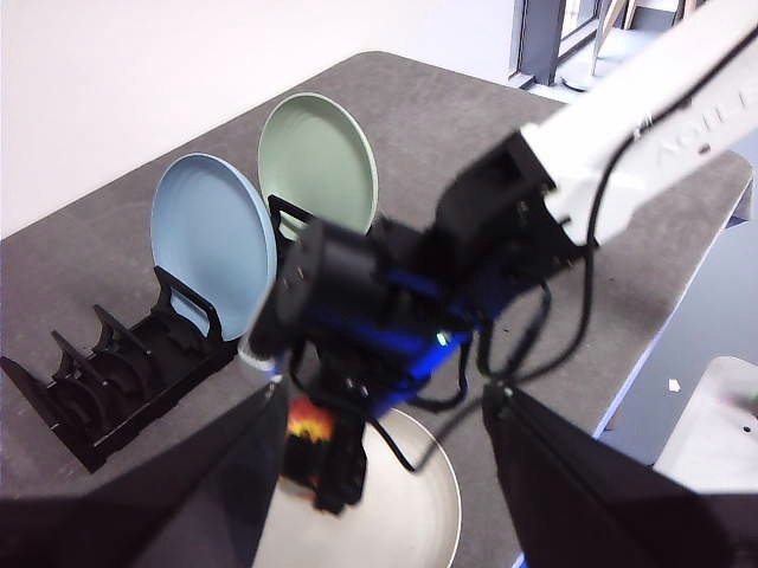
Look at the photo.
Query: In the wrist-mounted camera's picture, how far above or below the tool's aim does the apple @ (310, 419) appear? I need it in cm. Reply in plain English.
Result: The TCP, moving up or down in the tool frame to center on the apple @ (310, 419), needs to go 13.2 centimeters down.
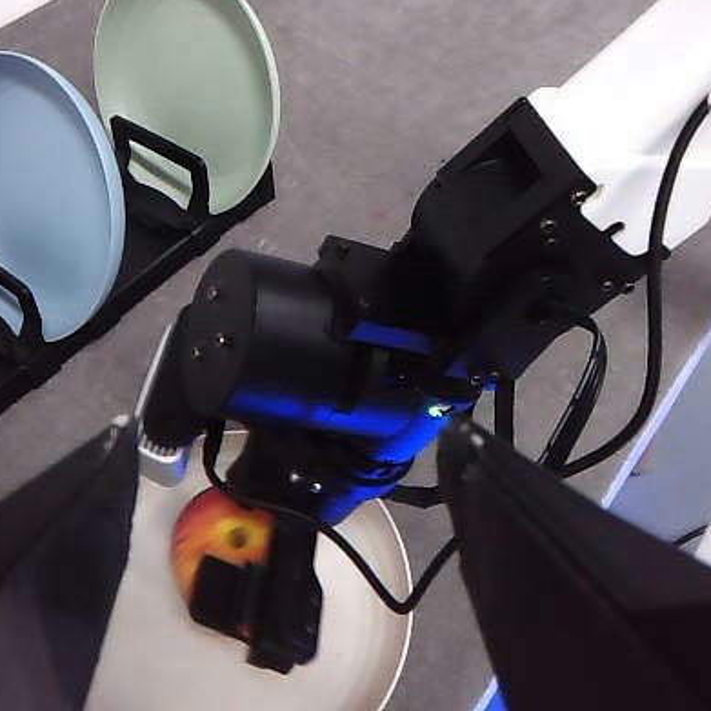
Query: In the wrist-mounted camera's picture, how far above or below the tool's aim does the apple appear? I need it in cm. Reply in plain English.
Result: The TCP, moving up or down in the tool frame to center on the apple, needs to go 22.7 centimeters down.
